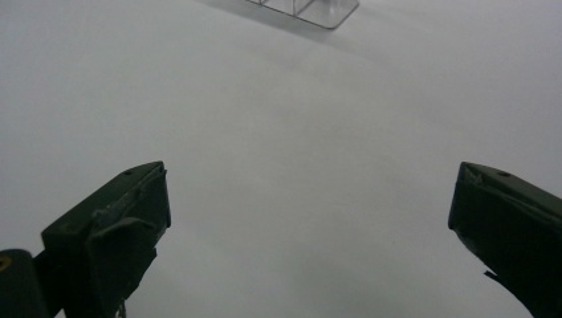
need distance the surface at <121, 119> to the surface at <308, 16>
Use cm. No need to be exact.
19 cm
need distance the surface at <253, 81> to the surface at <509, 300>
Use cm. No need to be exact.
21 cm
need distance the surface at <48, 51> to the surface at <512, 223>
Use cm. No need to be exact.
36 cm
Identify the one closer to the camera: the surface at <509, 300> or the surface at <121, 119>.
the surface at <509, 300>
please estimate depth for the surface at <389, 58>
Use cm. No need to be exact.
24 cm
What's the depth of the surface at <253, 81> in this frame in cm? No need to be exact.
24 cm
